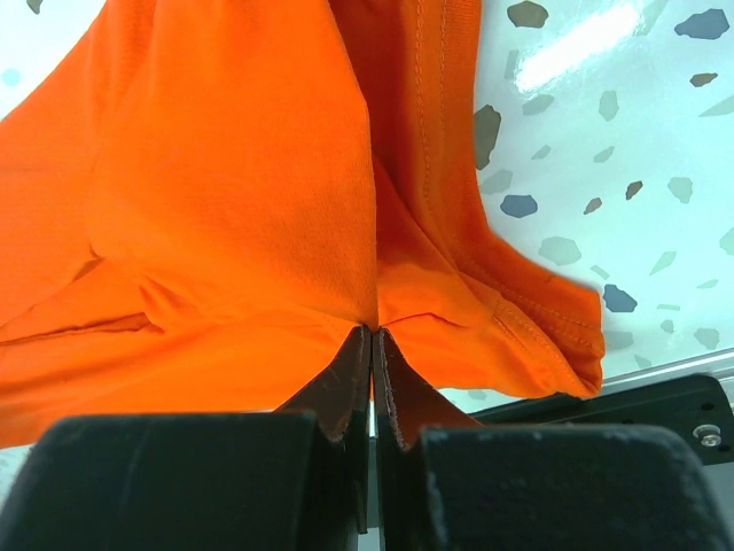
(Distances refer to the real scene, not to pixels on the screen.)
distance from the spot at pixel x=106, y=141 to the spot at pixel x=598, y=495	23 cm
the spot at pixel x=6, y=328 range from camera	31 cm
the spot at pixel x=270, y=340 camera range	28 cm
the spot at pixel x=129, y=152 distance from viewpoint	20 cm
farther from viewpoint the spot at pixel x=290, y=328 vs the spot at pixel x=383, y=372	the spot at pixel x=290, y=328
distance camera to the spot at pixel x=106, y=141	20 cm
the spot at pixel x=598, y=495 camera depth	3 cm
